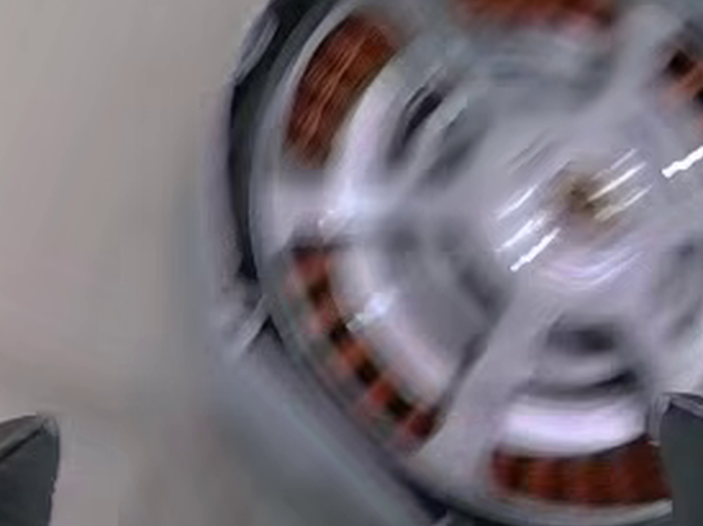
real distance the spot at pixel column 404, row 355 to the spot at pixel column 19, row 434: 6.0 centimeters
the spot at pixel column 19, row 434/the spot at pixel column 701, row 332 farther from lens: the spot at pixel column 701, row 332
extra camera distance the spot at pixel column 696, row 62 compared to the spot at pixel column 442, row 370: 2.5 centimeters
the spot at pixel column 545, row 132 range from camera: 15.1 centimeters
